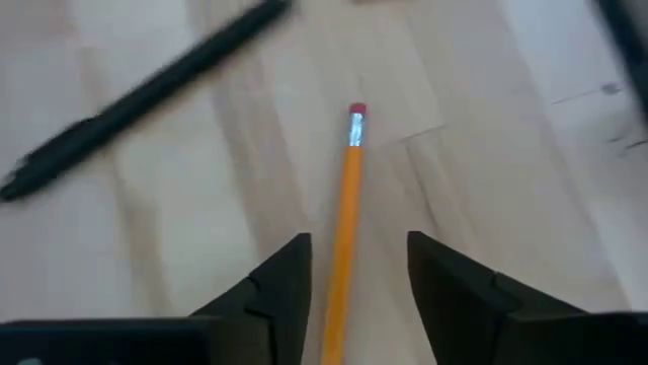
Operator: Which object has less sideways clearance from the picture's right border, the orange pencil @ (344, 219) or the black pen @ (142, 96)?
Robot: the orange pencil
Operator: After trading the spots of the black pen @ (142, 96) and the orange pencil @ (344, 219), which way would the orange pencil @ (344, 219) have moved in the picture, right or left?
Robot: left
